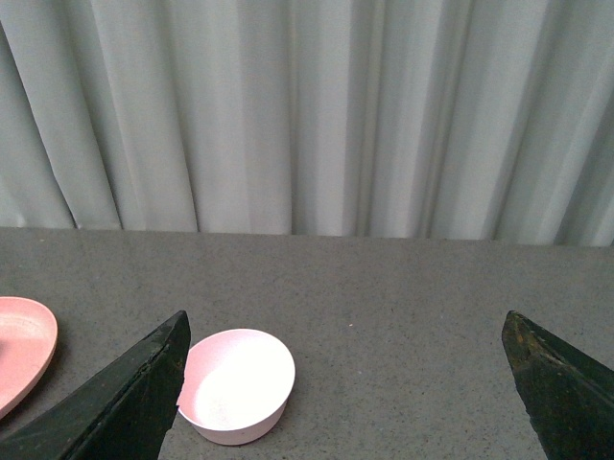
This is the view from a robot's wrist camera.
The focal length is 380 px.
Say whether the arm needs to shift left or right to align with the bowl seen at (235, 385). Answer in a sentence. Pretty sure it's left.
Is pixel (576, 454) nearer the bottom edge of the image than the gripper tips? Yes.
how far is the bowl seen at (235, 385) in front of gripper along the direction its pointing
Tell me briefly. Approx. 20.6 centimetres.
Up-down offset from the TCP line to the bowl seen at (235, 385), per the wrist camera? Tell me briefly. 28.8 centimetres down.
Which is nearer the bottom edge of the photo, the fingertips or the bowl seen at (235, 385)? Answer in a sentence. The bowl seen at (235, 385) is closer to the bottom edge than the fingertips.
